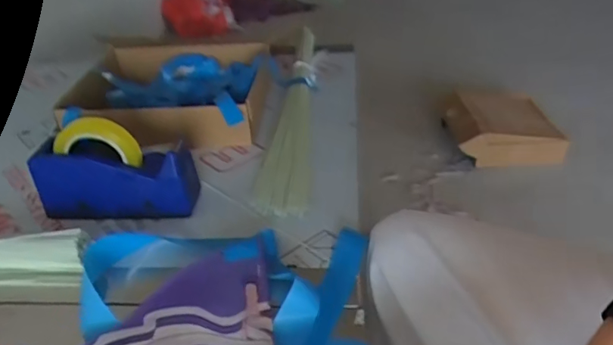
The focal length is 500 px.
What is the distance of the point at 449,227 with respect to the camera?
0.538 m

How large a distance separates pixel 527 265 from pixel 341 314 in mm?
195

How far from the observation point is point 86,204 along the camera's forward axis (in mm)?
714

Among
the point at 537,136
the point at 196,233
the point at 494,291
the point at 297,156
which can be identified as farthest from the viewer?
the point at 537,136

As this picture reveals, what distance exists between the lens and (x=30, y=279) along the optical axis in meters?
0.619

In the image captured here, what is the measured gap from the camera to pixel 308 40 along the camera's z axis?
126.2cm

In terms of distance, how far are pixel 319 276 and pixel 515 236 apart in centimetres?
22.2

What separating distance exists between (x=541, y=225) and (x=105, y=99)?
1249 mm

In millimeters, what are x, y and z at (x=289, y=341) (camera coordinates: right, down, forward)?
(-17, 171, 511)

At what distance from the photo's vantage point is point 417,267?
526mm

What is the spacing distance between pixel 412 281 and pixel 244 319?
7.05 inches

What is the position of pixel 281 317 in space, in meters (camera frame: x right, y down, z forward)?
(-0.026, 0.150, 0.521)

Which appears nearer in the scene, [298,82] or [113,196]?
[113,196]

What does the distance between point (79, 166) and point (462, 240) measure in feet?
1.594

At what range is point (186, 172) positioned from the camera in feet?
2.236

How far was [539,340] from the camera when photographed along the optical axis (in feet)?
1.450

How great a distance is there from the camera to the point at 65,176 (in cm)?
67.6

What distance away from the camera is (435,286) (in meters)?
0.503

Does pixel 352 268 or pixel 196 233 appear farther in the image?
pixel 196 233

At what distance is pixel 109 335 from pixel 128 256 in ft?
0.409

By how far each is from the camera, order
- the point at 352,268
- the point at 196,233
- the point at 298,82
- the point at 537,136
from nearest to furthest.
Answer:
1. the point at 352,268
2. the point at 196,233
3. the point at 298,82
4. the point at 537,136

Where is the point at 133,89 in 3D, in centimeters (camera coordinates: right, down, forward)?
(-35.2, -16.9, 102.8)

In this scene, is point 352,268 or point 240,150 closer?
point 352,268
